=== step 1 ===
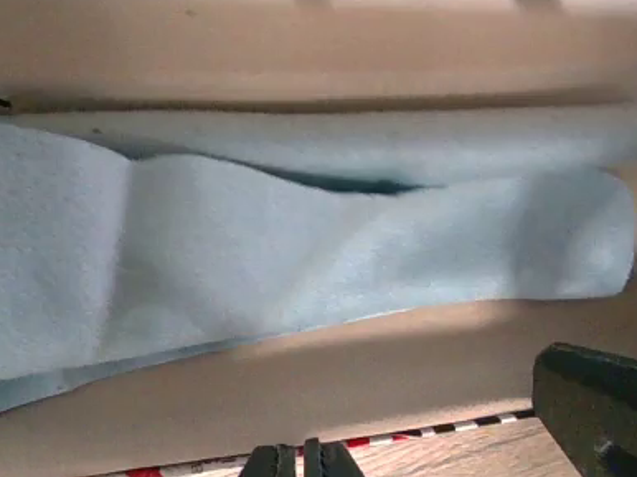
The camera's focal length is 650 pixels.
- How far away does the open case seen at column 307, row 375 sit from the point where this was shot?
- 0.11 meters.
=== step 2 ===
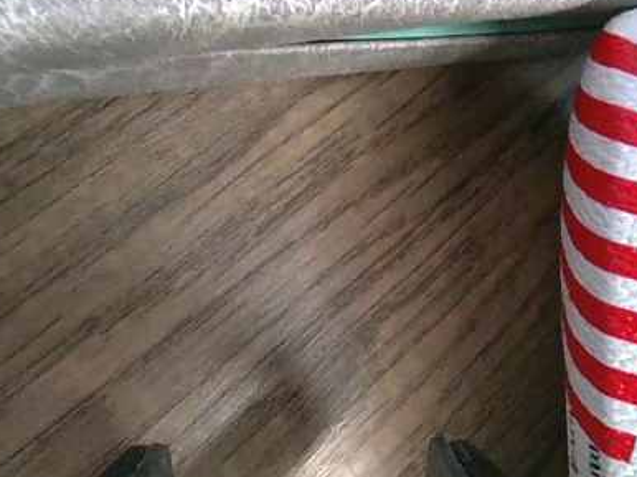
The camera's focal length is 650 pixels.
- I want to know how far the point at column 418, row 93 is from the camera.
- 0.12 meters.
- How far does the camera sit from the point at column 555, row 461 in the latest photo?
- 0.13 meters.
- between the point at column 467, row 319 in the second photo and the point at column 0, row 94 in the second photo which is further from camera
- The point at column 467, row 319 in the second photo.
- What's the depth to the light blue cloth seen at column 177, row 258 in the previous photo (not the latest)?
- 0.10 meters.
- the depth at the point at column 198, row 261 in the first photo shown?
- 0.10 meters.
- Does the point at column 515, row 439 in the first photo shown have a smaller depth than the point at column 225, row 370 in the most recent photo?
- No.
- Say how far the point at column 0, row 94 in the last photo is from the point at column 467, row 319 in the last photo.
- 0.09 meters.
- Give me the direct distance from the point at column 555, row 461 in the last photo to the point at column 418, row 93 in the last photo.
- 0.08 meters.
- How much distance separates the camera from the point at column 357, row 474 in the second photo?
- 0.12 meters.
